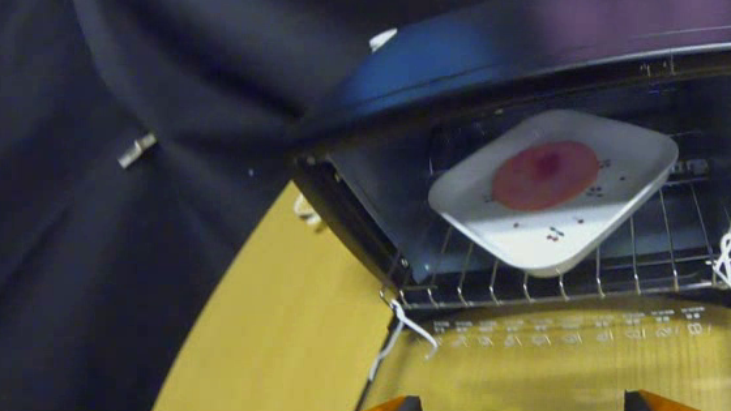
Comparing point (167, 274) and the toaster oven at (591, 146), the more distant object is point (167, 274).
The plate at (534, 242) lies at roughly twenty-three centimetres from the camera.
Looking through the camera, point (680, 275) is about eighteen centimetres away.
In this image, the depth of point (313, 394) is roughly thirty-three centimetres.
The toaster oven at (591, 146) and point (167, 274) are eighty centimetres apart.
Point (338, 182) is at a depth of twenty-seven centimetres.
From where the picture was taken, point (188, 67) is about seventy-six centimetres away.
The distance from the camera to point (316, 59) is seventy-nine centimetres.
